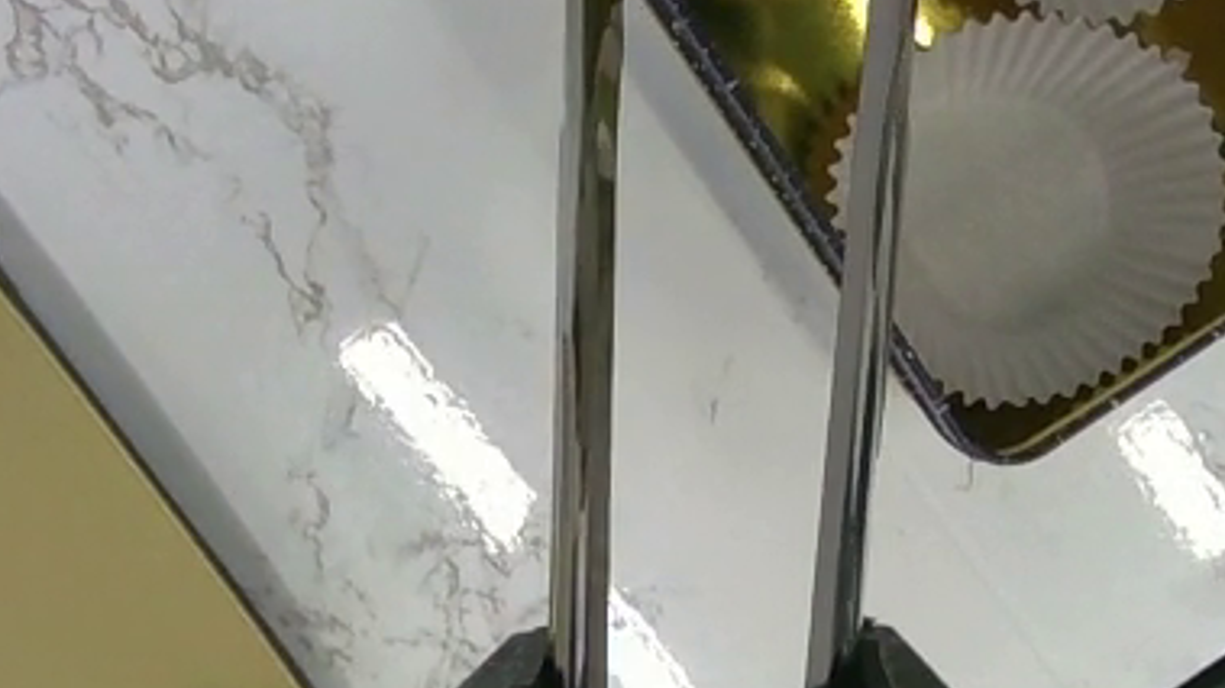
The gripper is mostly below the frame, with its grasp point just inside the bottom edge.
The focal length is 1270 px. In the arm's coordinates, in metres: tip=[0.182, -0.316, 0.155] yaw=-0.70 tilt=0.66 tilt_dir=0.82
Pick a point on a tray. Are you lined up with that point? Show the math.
Tray: at (770, 46)
Where the gripper would land, going straight down: (682, 444)
Gap right in the image: about 0.018 m
Gap up in the image: about 0.083 m
Image right, in the arm's axes = (cos(yaw), sin(yaw)) = (cos(-0.70), sin(-0.70)) = (0.765, -0.644)
Image up, in the arm's axes = (-sin(yaw), cos(yaw)) = (0.644, 0.765)
Move = gap right * image right + gap up * image up = 0.018 * (0.765, -0.644) + 0.083 * (0.644, 0.765) = (0.067, 0.052) m
New position = tip + move = (0.182, -0.316) + (0.067, 0.052) = (0.249, -0.264) m
Length of the move = sqrt(0.067^2 + 0.052^2) = 0.085 m
Lined up (within 0.02 m)? 0.085 >= 0.02, so no
